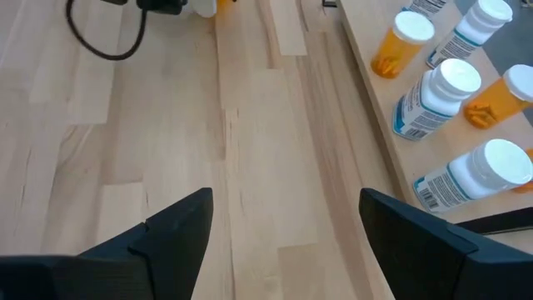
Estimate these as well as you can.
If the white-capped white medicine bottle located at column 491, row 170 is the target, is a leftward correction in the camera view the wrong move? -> yes
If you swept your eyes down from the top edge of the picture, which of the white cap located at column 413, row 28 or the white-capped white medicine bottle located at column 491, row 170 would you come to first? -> the white cap
